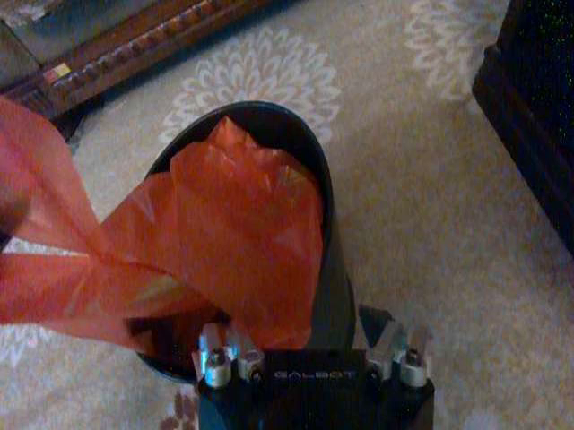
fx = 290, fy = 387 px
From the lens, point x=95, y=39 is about 0.654 metres away.
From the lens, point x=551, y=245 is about 0.431 metres away.
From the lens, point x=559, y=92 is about 0.396 metres away.
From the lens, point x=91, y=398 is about 0.529 metres away.
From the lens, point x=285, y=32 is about 0.751 metres away.
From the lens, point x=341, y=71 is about 0.658 metres away.
